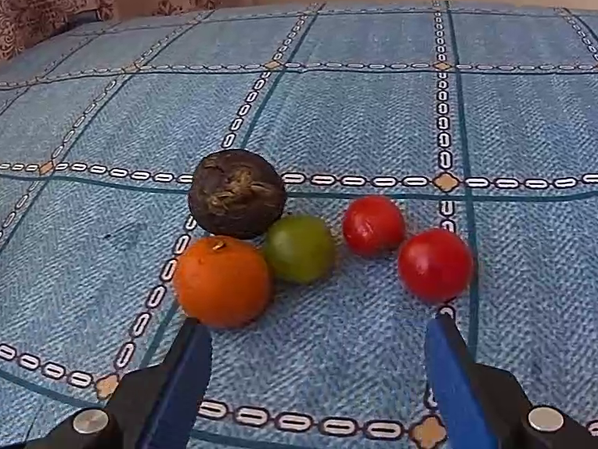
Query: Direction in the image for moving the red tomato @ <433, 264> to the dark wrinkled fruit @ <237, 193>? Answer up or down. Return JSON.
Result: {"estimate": "up"}
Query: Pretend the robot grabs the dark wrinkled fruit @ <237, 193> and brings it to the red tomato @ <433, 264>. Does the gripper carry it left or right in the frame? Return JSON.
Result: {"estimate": "right"}
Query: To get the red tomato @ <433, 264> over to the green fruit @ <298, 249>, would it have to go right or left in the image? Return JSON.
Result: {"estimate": "left"}
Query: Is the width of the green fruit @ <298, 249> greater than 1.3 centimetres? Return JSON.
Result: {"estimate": true}
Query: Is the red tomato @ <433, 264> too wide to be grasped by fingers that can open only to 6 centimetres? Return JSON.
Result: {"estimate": false}
